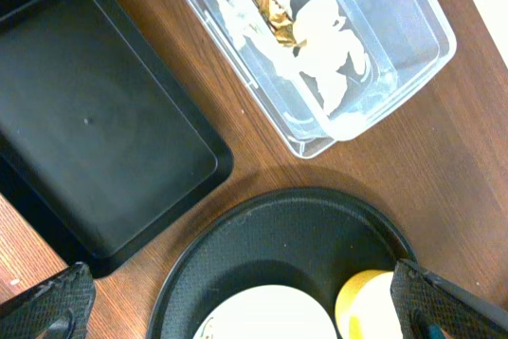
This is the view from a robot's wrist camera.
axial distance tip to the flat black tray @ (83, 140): 22.4 cm.
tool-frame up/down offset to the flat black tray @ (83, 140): Down: 4.0 cm.
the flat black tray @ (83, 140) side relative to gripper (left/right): Left.
